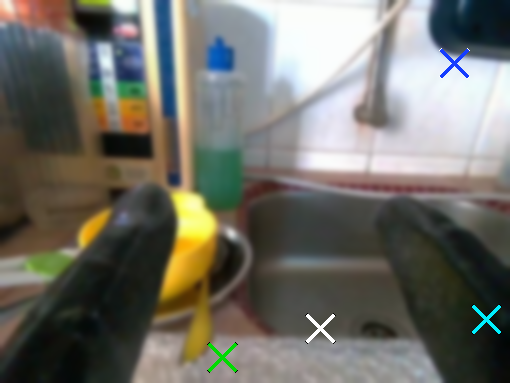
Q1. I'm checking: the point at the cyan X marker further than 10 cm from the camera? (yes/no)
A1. no

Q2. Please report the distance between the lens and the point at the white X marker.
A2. 46 cm

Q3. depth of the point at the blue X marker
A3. 54 cm

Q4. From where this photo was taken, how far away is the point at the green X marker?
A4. 20 cm

